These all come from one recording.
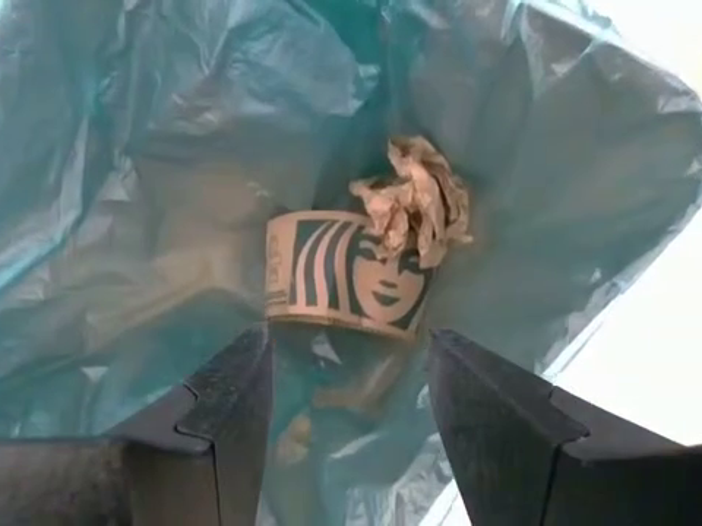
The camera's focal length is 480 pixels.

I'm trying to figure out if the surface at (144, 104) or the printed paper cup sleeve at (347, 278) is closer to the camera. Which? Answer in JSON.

{"answer": "surface at (144, 104)"}

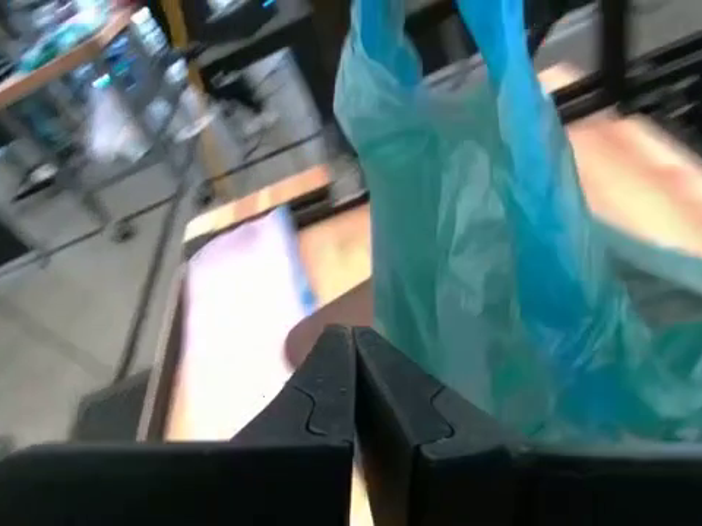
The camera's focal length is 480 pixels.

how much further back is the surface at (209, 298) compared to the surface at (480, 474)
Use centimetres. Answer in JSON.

{"answer_cm": 68.4}

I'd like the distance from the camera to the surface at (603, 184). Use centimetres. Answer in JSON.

{"answer_cm": 62.0}

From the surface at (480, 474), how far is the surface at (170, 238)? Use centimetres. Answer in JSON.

{"answer_cm": 284.6}

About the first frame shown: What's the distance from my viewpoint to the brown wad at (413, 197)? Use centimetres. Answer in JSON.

{"answer_cm": 23.6}

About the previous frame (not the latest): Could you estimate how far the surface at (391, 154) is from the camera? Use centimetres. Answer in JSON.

{"answer_cm": 23.9}

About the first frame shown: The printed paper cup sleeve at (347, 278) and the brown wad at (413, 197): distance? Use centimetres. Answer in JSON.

{"answer_cm": 5.3}

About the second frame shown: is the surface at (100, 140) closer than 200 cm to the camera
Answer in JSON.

{"answer": false}

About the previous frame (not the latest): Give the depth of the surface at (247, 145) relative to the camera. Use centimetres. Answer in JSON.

{"answer_cm": 20.8}

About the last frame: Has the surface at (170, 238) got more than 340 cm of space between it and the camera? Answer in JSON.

{"answer": false}

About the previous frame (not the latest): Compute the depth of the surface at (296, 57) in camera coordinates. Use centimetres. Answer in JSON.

{"answer_cm": 16.4}

